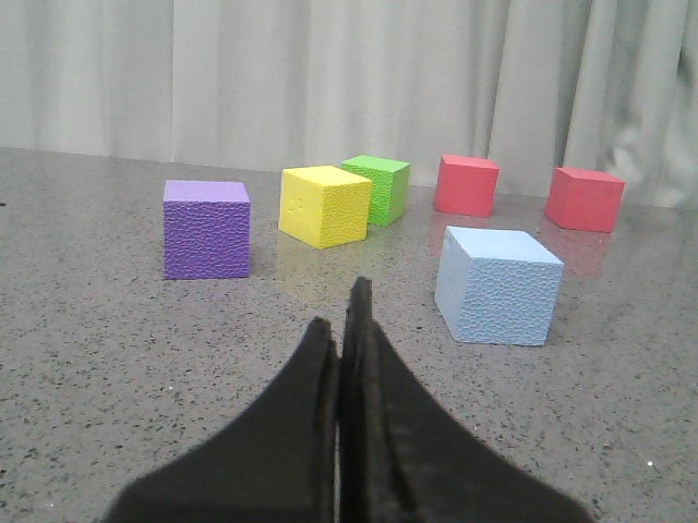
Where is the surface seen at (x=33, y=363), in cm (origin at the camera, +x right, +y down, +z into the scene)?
(-16.4, 6.5, 28.0)

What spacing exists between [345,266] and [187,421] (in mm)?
220

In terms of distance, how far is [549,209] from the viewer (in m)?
0.662

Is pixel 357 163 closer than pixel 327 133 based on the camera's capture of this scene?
Yes

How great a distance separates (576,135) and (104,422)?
0.695 m

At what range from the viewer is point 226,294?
1.234ft

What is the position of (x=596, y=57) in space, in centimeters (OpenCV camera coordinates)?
(32.3, -23.7, 70.9)

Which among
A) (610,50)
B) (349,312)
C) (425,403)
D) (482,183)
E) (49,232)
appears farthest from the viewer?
(610,50)

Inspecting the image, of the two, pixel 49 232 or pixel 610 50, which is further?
pixel 610 50

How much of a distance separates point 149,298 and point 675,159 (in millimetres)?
747

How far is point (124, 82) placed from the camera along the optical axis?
28.17 inches

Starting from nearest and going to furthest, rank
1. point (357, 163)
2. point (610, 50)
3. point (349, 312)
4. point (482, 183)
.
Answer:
point (349, 312) → point (357, 163) → point (482, 183) → point (610, 50)

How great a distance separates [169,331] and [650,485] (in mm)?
261

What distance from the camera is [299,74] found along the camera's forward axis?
72.1cm

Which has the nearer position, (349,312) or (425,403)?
(425,403)

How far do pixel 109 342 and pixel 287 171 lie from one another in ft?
0.783

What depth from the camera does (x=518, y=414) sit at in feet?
0.917

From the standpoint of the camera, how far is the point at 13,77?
0.713 meters

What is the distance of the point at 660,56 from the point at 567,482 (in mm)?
673

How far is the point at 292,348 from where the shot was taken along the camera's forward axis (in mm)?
318

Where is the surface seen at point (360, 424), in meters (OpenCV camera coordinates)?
(0.002, 0.030, 0.086)

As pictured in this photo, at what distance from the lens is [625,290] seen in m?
0.460

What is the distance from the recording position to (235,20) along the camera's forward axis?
2.273 feet
